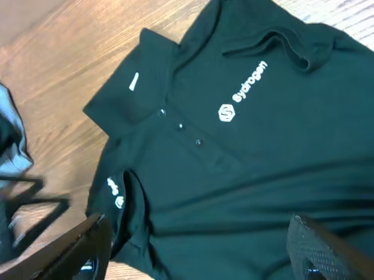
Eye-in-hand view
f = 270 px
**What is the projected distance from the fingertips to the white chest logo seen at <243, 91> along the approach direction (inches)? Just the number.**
11.2

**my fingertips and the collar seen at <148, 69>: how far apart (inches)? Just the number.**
14.8

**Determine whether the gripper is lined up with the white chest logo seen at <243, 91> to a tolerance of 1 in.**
No.

